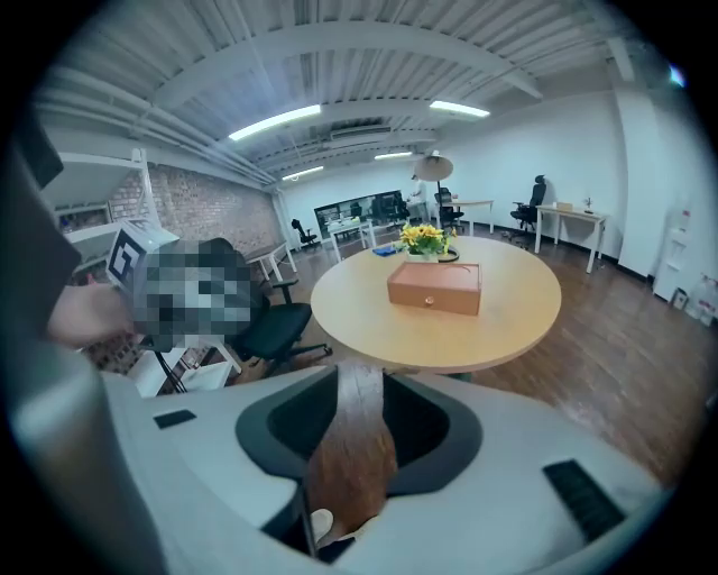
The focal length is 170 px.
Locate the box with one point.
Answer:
(434,285)

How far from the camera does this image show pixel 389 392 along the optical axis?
3.64 inches

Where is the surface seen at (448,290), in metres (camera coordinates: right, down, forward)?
(0.205, 0.011, 0.371)

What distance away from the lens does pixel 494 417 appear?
0.044m

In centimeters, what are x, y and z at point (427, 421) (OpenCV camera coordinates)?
(3.1, 6.2, 6.2)

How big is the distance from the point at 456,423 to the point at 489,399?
2.3 cm

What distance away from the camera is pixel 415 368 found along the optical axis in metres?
0.282

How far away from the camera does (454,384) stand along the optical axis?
73 mm

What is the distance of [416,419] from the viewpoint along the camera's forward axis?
0.228 feet

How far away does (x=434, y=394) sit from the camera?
0.220ft

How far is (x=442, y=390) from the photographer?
7.0 centimetres

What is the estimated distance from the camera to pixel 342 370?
3.610 ft

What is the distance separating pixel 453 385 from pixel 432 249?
0.559 meters
